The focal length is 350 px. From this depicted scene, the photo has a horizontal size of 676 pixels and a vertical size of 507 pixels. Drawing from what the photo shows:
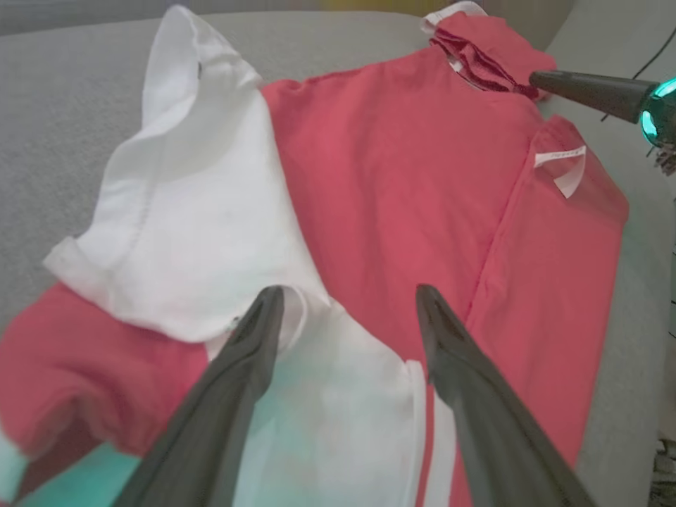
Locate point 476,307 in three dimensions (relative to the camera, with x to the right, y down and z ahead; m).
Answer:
(0.064, 0.025, 0.157)

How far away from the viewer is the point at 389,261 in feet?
0.53

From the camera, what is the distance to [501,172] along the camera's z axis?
0.24 m

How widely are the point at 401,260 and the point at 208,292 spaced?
0.288 ft

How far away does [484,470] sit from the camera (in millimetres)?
59

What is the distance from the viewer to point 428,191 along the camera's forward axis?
19.8 cm

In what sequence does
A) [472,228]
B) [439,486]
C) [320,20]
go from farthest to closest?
[320,20] → [472,228] → [439,486]

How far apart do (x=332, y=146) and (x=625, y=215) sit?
253mm

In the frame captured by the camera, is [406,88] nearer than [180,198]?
No

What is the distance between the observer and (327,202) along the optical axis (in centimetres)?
16.7

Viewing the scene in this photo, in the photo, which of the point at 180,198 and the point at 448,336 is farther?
the point at 180,198

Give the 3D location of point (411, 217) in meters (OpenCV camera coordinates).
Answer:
(0.039, -0.019, 0.180)

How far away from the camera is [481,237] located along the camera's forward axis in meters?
0.19

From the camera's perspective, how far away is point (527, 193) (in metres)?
0.23

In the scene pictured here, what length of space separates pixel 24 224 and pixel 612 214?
0.36m

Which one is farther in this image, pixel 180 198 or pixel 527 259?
pixel 527 259

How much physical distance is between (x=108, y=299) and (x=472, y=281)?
0.15 meters

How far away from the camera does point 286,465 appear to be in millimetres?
102

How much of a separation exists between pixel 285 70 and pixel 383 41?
0.16 meters

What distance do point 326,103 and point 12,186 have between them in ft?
0.53

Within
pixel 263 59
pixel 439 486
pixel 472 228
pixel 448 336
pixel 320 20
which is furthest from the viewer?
pixel 320 20

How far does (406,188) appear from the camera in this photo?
194mm

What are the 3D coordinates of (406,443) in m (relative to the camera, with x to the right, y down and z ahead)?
(0.022, 0.062, 0.108)
